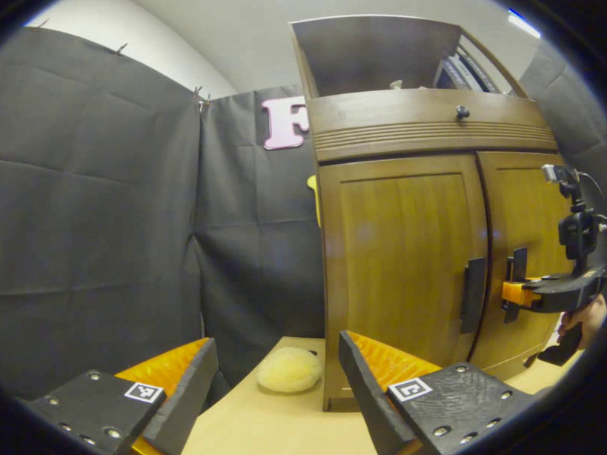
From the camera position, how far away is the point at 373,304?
314 mm

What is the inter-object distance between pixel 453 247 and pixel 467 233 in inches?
1.39

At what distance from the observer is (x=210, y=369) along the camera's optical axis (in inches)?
4.23

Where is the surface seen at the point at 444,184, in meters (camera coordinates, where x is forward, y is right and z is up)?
(0.297, 0.206, 0.067)

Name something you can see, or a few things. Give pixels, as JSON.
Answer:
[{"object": "desk", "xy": [276, 432]}]

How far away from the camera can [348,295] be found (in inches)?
12.59

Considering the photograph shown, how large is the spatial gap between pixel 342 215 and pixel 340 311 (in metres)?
0.156

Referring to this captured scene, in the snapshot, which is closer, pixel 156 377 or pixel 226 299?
pixel 156 377

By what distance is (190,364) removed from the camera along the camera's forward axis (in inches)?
3.54

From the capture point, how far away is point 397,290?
1.013ft

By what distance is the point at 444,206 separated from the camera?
0.979 ft

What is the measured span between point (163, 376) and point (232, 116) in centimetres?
105.4

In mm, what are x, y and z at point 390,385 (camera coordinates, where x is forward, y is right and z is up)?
(72, 38, -73)

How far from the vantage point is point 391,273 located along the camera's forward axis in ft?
1.019

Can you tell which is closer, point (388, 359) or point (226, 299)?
point (388, 359)

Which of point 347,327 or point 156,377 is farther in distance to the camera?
point 347,327

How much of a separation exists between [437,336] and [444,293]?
87 mm

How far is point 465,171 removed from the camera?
291 mm
